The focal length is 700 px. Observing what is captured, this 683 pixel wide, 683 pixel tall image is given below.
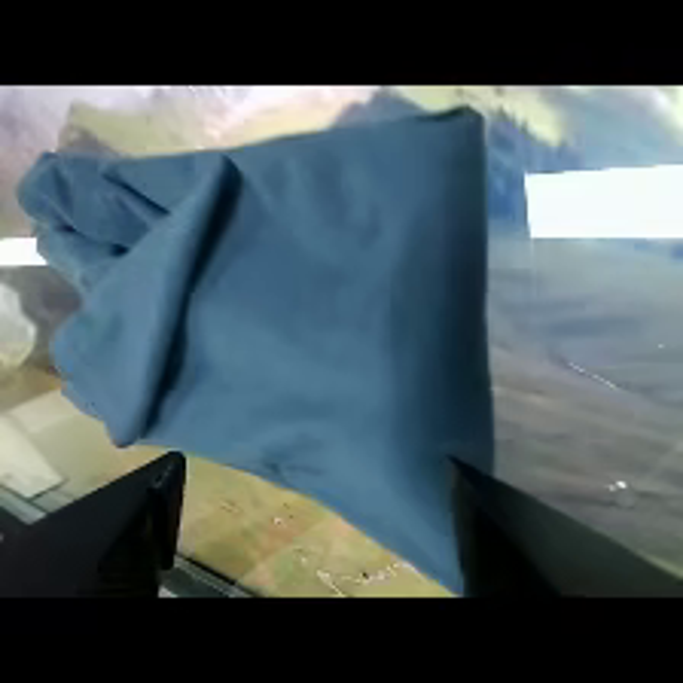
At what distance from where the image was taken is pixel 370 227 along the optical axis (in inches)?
11.36

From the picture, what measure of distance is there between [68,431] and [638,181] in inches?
21.55

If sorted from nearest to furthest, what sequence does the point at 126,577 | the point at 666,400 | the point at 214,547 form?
the point at 126,577, the point at 666,400, the point at 214,547

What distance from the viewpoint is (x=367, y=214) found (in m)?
0.288

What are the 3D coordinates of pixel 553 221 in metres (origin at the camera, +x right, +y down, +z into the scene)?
(0.091, -0.056, 0.247)

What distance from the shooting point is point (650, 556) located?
0.265 metres

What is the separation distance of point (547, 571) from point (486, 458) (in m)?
0.194

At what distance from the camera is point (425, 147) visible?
265mm

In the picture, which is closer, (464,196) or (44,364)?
(464,196)

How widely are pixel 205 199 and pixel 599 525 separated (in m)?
0.226

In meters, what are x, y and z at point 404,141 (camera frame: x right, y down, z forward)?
(0.041, -0.092, 0.270)

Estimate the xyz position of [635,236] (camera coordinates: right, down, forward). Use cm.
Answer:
(11.1, -4.7, 22.9)

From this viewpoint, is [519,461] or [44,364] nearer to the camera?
[519,461]

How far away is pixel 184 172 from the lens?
14.32 inches

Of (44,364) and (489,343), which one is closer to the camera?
(489,343)

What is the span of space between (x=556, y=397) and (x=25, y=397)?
22.25 inches

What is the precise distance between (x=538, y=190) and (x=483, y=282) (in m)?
0.042

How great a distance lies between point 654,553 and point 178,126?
0.299 meters

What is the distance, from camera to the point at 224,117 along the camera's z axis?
1.121ft

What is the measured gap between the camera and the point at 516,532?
0.123m

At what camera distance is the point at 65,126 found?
448 mm

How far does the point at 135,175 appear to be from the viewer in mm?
394

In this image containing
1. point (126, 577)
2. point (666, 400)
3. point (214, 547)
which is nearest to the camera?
point (126, 577)
